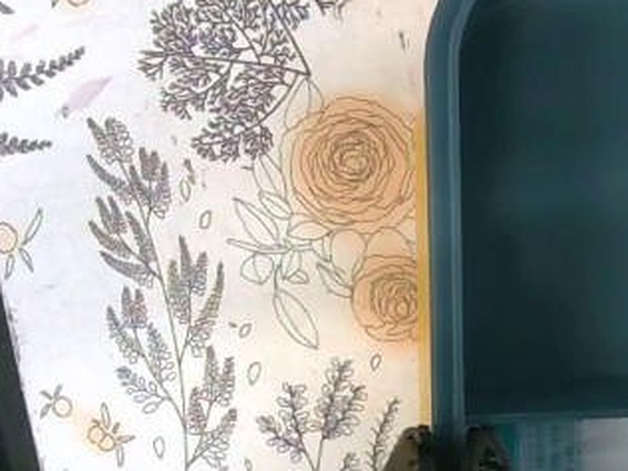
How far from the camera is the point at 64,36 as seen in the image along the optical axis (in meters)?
0.266

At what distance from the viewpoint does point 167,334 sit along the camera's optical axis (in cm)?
26.7

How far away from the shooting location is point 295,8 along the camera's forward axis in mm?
261

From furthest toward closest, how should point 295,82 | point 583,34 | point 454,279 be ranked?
1. point 295,82
2. point 583,34
3. point 454,279

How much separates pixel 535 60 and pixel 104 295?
0.161 metres

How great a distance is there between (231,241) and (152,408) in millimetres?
56

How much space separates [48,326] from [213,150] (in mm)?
72

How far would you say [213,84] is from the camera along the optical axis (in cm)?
26.4

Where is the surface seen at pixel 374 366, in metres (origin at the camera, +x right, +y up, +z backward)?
(0.019, -0.040, -0.263)

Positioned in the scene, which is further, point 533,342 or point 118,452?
point 118,452

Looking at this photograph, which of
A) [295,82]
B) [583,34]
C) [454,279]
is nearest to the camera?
[454,279]

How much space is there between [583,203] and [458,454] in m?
0.055

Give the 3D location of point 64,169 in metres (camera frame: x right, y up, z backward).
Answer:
(-0.070, 0.018, -0.267)

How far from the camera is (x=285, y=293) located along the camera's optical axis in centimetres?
26.4

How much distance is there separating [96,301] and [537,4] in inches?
6.58

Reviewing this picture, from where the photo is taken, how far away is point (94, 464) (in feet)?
0.883

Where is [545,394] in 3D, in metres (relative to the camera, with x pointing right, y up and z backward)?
(0.041, -0.028, -0.147)

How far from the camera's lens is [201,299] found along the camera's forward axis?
26.6 centimetres

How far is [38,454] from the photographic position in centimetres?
27.0

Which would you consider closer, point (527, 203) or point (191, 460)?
point (527, 203)

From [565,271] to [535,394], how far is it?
23 mm

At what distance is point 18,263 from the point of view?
0.269 metres

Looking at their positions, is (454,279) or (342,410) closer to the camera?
(454,279)
